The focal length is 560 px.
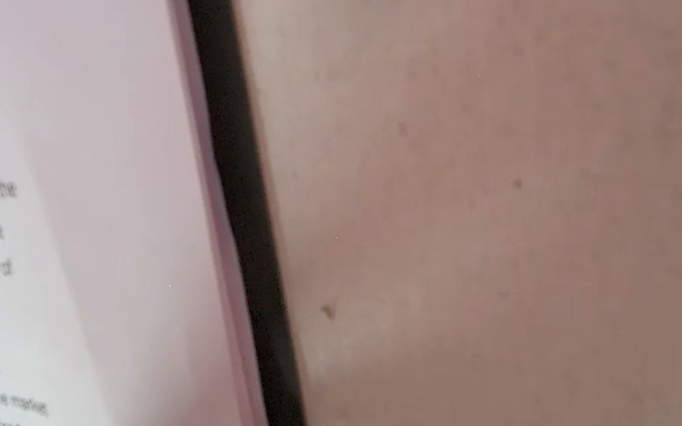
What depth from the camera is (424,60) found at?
0.243 ft

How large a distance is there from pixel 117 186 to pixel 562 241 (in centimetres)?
5.9

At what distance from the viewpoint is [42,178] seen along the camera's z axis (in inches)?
3.13

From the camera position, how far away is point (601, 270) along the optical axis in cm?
7.6

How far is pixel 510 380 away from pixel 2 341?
3.26 inches

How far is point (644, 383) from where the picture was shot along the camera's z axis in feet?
0.259

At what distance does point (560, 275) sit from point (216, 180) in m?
0.046

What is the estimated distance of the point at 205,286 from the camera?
3.26 inches

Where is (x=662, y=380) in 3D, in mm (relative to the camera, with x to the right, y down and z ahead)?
(38, 19, 78)

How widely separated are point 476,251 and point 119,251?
51mm

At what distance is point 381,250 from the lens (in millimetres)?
82

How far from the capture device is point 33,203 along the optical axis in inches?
3.18

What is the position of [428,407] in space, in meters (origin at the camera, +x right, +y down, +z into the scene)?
(0.012, 0.027, 0.087)

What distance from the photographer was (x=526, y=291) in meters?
0.079

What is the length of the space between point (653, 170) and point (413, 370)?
0.038 m

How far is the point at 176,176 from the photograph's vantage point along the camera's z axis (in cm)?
7.8

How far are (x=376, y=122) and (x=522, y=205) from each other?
20mm

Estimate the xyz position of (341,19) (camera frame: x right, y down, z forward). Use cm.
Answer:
(-0.1, -2.3, 7.5)
